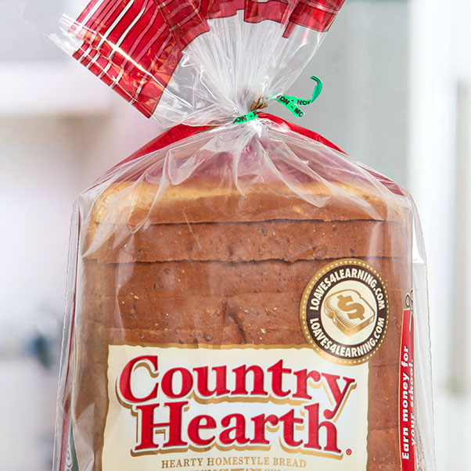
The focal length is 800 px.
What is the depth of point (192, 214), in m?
0.28
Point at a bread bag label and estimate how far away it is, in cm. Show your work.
Location: (233, 410)
Edge pixels: (109, 405), (367, 412)
Apparent size = √((367 − 109)² + (412 − 405)²) = 258 px
True size ≈ 9.0 cm
Depth = focal length × true size / apparent size = 800 × 9.0 / 258 = 27.9 cm
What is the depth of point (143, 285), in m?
0.28
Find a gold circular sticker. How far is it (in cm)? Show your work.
Location: (346, 311)
Edge pixels: (343, 364), (348, 258)
Apparent size = √((348 − 343)² + (364 − 258)²) = 106 px
True size ≈ 3.7 cm
Depth = focal length × true size / apparent size = 800 × 3.7 / 106 = 27.9 cm
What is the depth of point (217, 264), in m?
0.28
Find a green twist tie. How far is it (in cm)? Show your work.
Location: (287, 103)
Edge pixels: (234, 123), (321, 90)
Apparent size = √((321 − 234)² + (123 − 90)²) = 93 px
True size ≈ 3.7 cm
Depth = focal length × true size / apparent size = 800 × 3.7 / 93 = 31.8 cm
